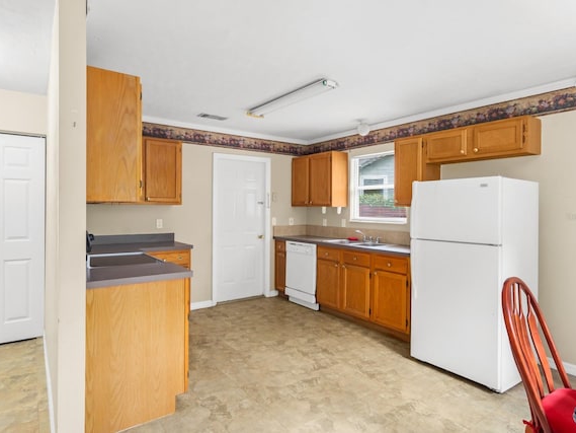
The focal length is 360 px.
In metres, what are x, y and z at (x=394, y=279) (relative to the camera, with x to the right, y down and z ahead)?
(1.11, 0.65, 3.78)

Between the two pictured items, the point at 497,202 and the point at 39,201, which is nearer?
the point at 497,202

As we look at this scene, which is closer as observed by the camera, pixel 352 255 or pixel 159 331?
pixel 159 331

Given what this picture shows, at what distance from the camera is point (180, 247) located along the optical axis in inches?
162

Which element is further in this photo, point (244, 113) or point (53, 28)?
point (244, 113)

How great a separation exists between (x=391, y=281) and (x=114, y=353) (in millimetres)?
2720

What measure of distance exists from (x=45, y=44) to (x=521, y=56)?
3333mm

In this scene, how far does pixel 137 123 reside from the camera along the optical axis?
2236 mm

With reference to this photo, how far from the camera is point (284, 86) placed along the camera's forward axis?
329 cm

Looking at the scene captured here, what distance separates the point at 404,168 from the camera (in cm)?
403

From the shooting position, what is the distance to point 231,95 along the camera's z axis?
356 cm

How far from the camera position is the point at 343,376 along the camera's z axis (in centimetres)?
293

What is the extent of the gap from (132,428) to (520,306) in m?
2.27

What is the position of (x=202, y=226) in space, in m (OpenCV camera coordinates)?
(-1.16, 0.14, 4.89)

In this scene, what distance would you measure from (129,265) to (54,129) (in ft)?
3.39

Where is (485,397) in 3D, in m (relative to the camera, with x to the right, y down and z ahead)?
(1.44, 1.31, 2.66)

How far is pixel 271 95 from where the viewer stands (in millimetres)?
3562

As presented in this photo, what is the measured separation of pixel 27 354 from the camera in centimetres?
325

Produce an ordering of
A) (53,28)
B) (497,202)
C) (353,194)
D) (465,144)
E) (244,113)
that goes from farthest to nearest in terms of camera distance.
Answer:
(353,194) → (244,113) → (465,144) → (497,202) → (53,28)

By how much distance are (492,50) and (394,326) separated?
103 inches

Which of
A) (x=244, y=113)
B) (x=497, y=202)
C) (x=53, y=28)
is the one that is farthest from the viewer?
(x=244, y=113)

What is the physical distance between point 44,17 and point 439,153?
3.40 m

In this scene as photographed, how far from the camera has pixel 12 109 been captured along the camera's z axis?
3.41 meters
